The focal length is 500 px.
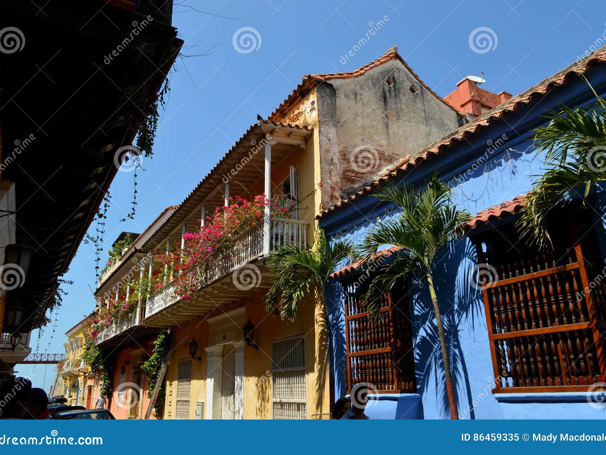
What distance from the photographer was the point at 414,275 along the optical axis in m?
7.41

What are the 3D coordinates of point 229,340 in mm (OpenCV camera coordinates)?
(-1897, 2916, 12879)

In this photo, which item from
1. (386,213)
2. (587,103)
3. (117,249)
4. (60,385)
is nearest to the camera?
(587,103)

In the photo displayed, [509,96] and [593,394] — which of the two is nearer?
[593,394]

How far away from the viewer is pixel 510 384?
562 cm

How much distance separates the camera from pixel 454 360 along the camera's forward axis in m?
6.53

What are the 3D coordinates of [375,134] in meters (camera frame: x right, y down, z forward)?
(1.65, -2.13, 11.40)

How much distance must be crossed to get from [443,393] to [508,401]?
1.15 m

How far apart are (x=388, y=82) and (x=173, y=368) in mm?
11866

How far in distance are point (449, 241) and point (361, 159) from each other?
4.72m

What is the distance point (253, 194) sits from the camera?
1294 cm

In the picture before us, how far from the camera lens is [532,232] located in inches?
213

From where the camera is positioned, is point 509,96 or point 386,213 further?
point 509,96

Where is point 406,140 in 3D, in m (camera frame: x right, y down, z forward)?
(2.49, -2.07, 11.96)

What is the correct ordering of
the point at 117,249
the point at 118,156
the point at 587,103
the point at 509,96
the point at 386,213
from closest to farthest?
the point at 118,156 → the point at 587,103 → the point at 386,213 → the point at 509,96 → the point at 117,249

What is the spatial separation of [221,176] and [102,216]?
19.1 ft

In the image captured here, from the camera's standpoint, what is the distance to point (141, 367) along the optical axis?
64.2 ft

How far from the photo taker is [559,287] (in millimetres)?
5203

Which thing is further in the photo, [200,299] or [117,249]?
[117,249]

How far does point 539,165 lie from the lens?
5956 millimetres

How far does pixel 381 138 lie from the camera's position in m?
11.5

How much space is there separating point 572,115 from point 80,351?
43.1m

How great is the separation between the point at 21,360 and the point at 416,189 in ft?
78.9
